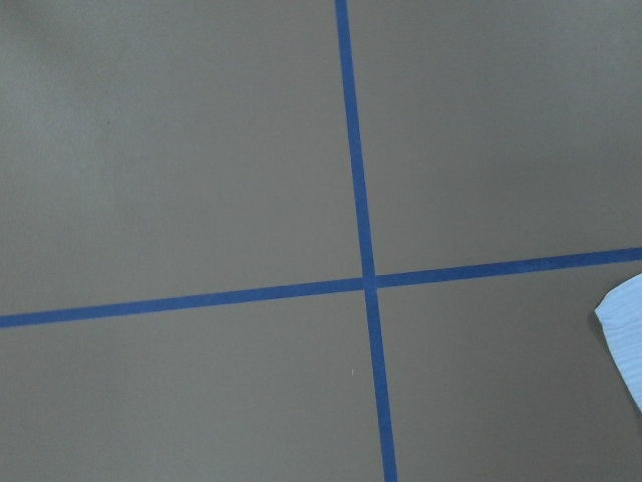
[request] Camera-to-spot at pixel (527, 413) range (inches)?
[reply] 13.9 inches
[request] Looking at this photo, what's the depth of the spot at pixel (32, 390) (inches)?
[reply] 15.3 inches
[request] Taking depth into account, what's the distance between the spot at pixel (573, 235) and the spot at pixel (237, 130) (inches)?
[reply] 11.1 inches
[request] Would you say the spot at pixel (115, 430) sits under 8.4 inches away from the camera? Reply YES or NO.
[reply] NO
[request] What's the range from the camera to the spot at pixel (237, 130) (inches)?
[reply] 15.5 inches
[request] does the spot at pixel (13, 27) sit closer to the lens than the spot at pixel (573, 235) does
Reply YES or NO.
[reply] NO
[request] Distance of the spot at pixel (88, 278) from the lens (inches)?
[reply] 15.4 inches
